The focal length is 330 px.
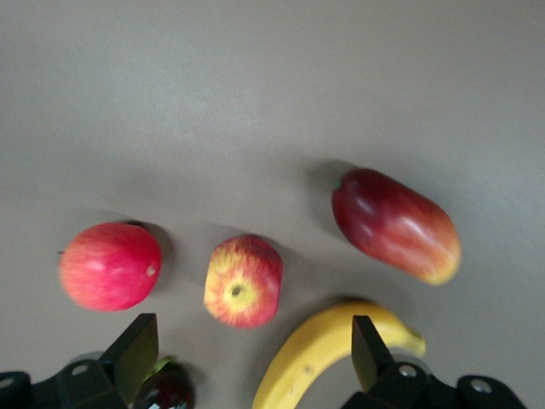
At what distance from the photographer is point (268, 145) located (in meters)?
0.299

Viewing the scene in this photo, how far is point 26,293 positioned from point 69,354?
7.9cm

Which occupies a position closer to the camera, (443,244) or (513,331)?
(443,244)

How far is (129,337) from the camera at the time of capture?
126 mm

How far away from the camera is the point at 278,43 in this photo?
28.1cm

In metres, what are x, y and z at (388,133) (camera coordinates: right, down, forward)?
(0.100, -0.066, 0.291)

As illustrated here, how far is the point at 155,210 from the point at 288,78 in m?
0.173

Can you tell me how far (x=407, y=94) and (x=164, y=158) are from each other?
0.735ft

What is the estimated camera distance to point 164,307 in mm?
337

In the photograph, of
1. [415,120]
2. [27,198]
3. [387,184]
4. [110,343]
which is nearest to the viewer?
[387,184]

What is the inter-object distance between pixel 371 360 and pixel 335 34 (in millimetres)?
257

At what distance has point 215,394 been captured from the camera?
1.163ft

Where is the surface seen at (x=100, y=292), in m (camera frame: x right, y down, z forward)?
(-0.138, 0.066, 0.258)

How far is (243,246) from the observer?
27.3 cm

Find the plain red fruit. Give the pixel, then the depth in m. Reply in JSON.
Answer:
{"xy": [109, 265], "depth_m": 0.256}

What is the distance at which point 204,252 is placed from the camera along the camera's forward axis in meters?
0.323

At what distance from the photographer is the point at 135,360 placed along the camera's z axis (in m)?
0.128

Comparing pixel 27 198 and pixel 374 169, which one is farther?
pixel 27 198
